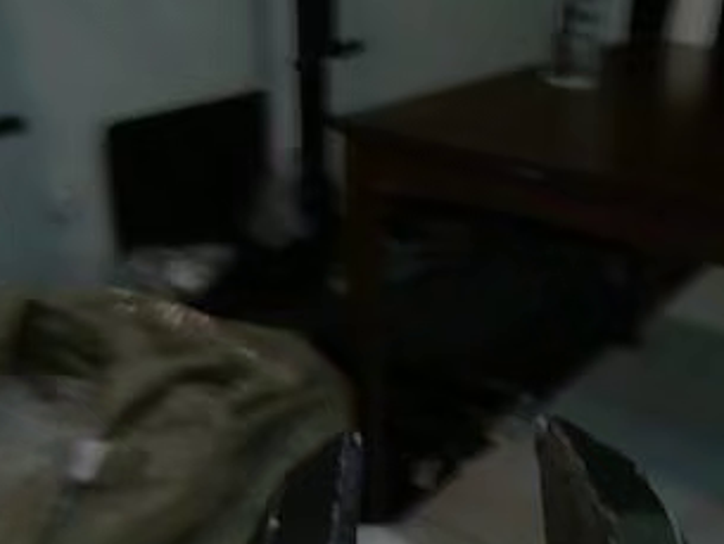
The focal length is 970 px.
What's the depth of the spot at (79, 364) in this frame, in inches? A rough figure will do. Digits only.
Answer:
44
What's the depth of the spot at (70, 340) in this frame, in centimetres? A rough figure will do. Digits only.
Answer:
112
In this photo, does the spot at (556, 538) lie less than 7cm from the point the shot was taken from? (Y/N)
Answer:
N
